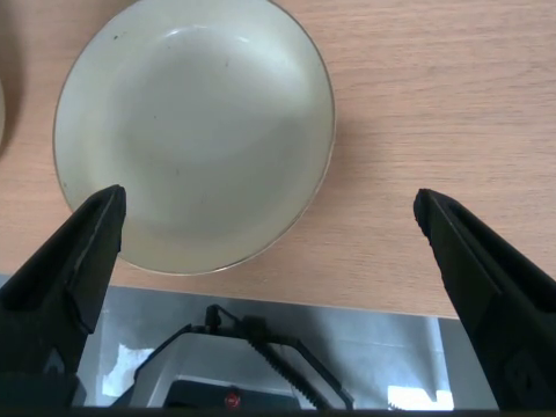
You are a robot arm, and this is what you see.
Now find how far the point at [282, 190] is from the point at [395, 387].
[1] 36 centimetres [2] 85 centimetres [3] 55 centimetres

[2]

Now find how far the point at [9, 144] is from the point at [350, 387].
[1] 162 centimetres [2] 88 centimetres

[2]

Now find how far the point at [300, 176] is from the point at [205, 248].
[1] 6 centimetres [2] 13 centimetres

[1]

